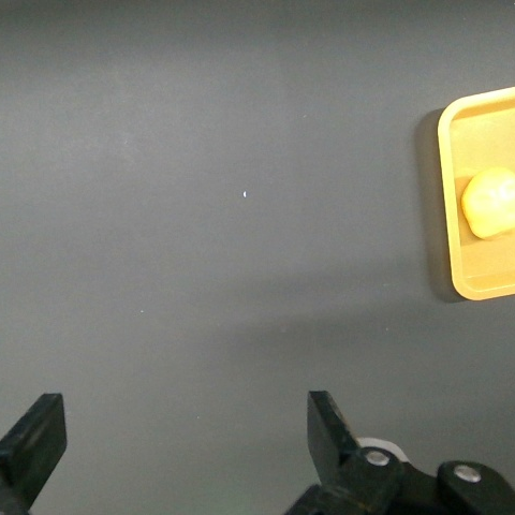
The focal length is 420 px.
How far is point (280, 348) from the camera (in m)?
0.579
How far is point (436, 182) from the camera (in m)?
0.545
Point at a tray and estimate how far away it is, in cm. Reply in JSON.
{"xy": [502, 128], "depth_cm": 53.0}
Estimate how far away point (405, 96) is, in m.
0.529
